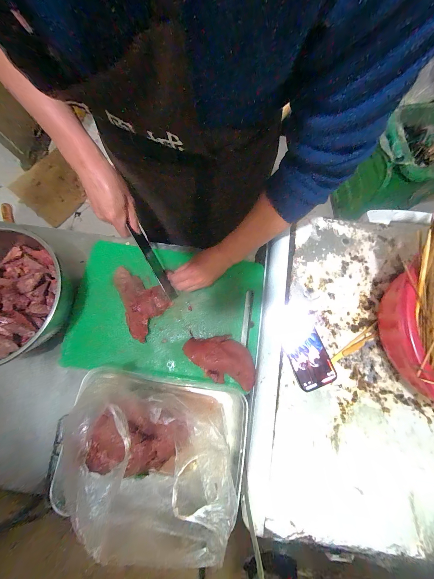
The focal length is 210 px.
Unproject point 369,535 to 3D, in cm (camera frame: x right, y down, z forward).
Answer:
(27.2, 43.8, 37.2)

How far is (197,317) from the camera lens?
1.720ft

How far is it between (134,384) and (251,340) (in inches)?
11.41

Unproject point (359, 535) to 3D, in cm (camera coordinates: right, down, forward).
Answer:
(25.3, 43.8, 37.2)

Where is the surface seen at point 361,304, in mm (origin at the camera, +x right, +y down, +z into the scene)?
(322, 33, 466)

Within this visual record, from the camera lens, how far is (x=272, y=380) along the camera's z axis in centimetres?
42.9

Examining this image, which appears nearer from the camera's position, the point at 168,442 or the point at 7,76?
the point at 7,76

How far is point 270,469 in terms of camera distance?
0.389m

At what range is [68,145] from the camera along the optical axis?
0.342 m

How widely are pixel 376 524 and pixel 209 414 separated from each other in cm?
34.8

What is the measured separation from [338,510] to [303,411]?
6.64 inches

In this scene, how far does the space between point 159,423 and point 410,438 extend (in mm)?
497

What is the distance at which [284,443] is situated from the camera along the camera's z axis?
1.316 ft

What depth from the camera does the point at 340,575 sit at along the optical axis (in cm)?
36.4

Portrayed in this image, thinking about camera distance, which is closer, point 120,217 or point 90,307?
point 120,217

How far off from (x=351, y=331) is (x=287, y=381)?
0.177 metres

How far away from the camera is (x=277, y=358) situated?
1.422 feet

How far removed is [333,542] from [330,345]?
34.0 cm

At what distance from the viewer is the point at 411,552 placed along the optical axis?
36.7cm

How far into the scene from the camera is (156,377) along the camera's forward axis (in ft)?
1.529
